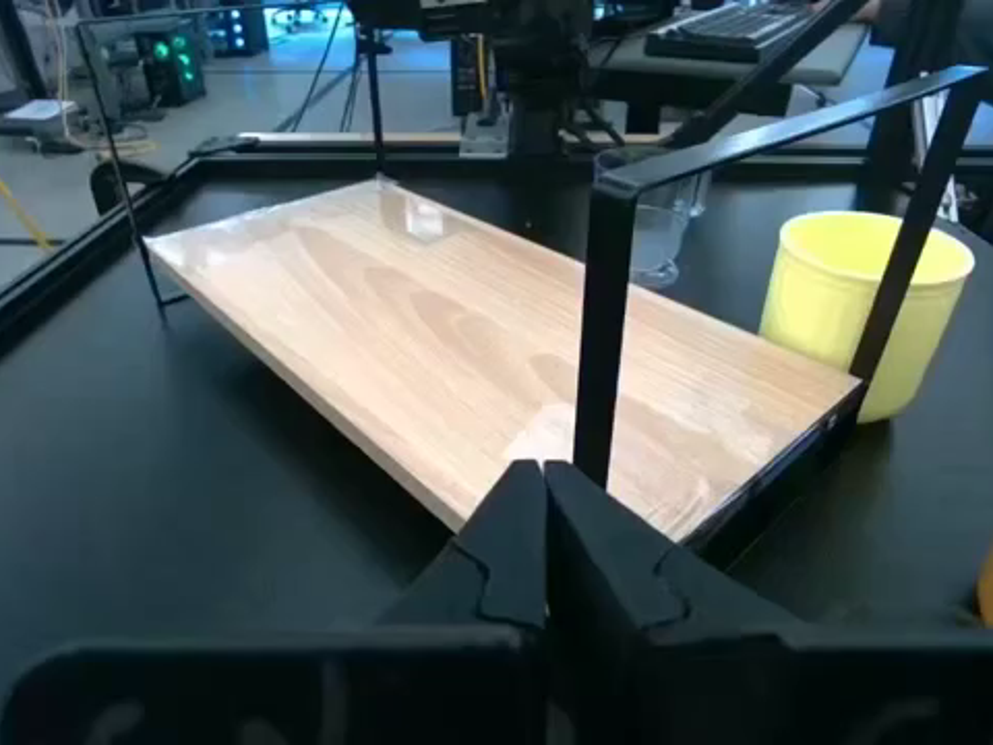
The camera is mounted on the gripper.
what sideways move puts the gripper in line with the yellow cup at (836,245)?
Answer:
Right: 18.3 centimeters
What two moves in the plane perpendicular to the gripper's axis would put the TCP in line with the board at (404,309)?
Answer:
Left: 5.5 centimeters, down: 3.8 centimeters
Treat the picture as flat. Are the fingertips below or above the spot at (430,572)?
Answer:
Above
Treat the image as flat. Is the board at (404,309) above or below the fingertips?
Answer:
Above
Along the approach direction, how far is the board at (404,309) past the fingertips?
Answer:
About 27.6 centimeters
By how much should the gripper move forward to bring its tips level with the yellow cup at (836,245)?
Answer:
About 27.0 centimeters
